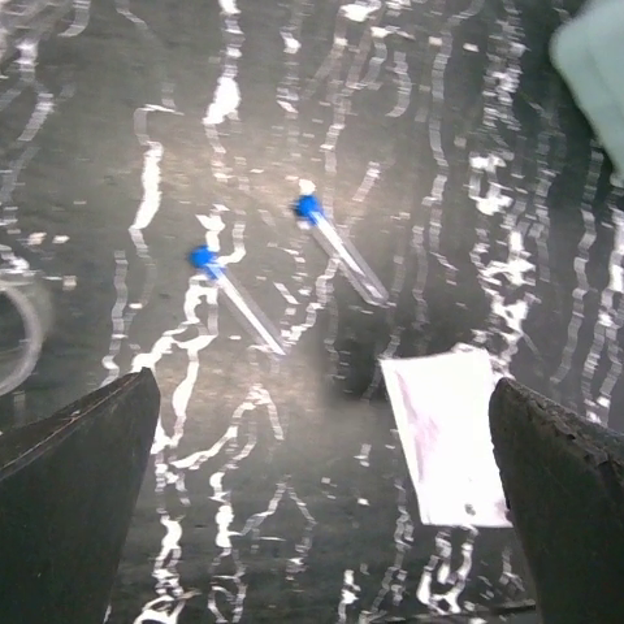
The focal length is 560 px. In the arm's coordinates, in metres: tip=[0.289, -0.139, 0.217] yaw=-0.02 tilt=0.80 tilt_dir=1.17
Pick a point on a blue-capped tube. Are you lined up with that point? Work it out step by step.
Blue-capped tube: at (206, 260)
Spot straight below the gripper: (201, 301)
Error right in the image: about 0.002 m
Error up in the image: about 0.025 m
Image right, in the arm's axes = (cos(yaw), sin(yaw)) = (cos(-0.02), sin(-0.02)) = (1.000, -0.020)
Image up, in the arm's axes = (-sin(yaw), cos(yaw)) = (0.020, 1.000)
Move = error right * image right + error up * image up = 0.002 * (1.000, -0.020) + 0.025 * (0.020, 1.000) = (0.003, 0.025) m
Target = tip + move = (0.289, -0.139) + (0.003, 0.025) = (0.292, -0.114) m
Distance to move = sqrt(0.003^2 + 0.025^2) = 0.025 m
Lined up (within 0.02 m)? 0.025 >= 0.02, so no
